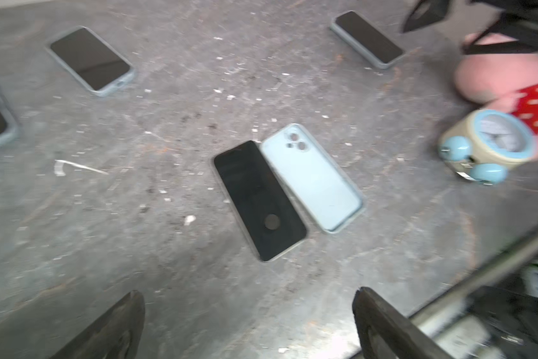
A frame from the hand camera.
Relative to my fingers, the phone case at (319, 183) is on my right.
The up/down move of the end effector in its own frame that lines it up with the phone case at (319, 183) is 47 millimeters down.
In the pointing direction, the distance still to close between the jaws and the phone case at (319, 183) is 203 millimeters.
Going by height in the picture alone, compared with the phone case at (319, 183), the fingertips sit lower.
